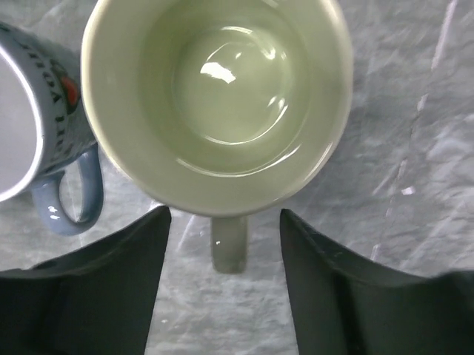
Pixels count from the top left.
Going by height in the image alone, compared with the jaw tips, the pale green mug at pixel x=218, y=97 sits higher.
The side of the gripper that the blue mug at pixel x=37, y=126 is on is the left.
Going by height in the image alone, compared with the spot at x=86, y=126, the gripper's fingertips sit lower.
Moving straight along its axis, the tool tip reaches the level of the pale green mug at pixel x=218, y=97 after 0.070 metres.
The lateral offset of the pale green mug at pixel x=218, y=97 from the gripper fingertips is 0.006 metres left.
